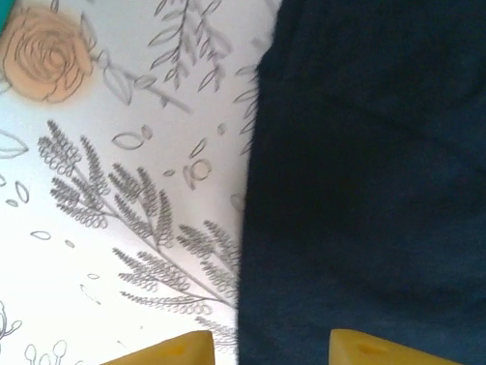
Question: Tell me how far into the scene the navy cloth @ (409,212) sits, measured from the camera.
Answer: 12.4 centimetres

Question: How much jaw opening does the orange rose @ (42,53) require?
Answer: 2.5 centimetres

